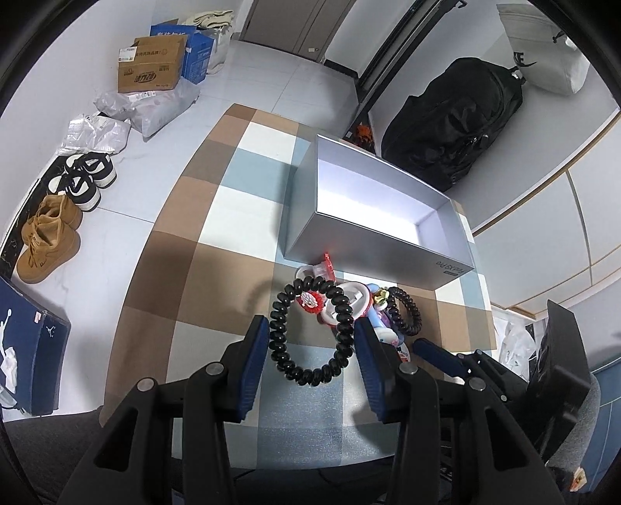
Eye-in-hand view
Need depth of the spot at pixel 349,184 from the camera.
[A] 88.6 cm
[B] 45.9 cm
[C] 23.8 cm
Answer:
[C] 23.8 cm
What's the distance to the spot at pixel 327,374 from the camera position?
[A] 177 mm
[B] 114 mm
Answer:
[B] 114 mm
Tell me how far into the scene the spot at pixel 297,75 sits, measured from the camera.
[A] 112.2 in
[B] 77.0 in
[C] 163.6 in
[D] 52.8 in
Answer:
[D] 52.8 in
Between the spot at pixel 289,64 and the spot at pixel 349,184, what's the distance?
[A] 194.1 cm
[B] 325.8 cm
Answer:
[A] 194.1 cm
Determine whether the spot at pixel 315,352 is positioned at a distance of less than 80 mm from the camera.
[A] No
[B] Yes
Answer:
[A] No
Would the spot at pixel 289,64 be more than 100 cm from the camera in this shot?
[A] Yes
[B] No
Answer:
[A] Yes
